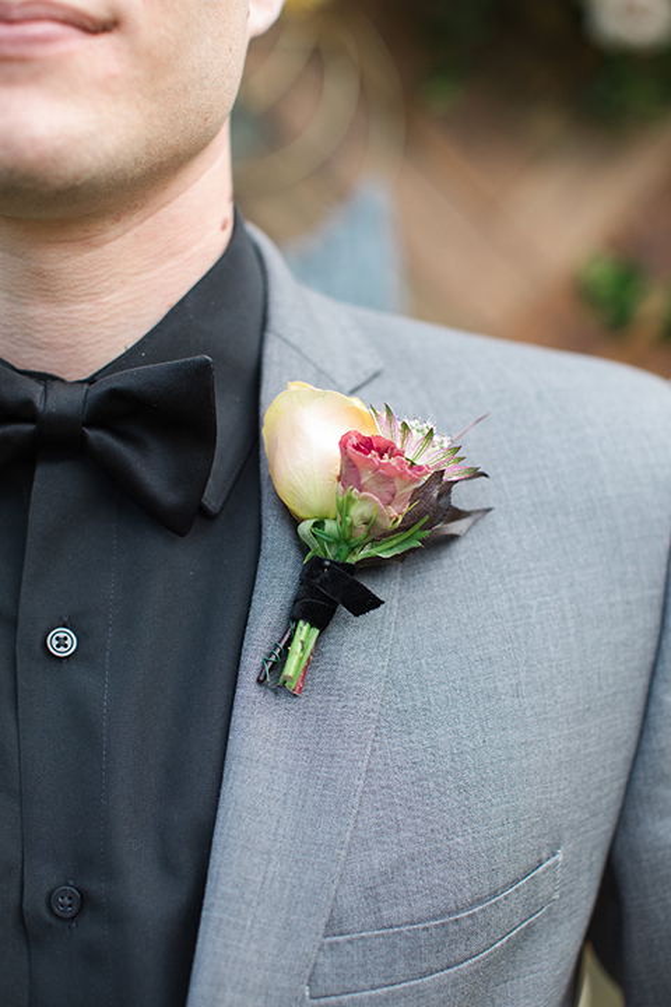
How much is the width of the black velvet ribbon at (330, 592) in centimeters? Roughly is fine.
about 3 cm
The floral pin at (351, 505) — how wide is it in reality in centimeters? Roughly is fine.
about 7 cm
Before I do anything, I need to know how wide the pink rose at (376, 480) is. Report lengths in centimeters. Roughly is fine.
about 3 cm
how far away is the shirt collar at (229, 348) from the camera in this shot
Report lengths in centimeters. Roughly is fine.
about 46 cm
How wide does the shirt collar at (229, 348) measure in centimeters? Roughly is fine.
about 7 cm
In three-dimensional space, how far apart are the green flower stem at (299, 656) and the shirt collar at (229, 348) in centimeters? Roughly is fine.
about 14 cm
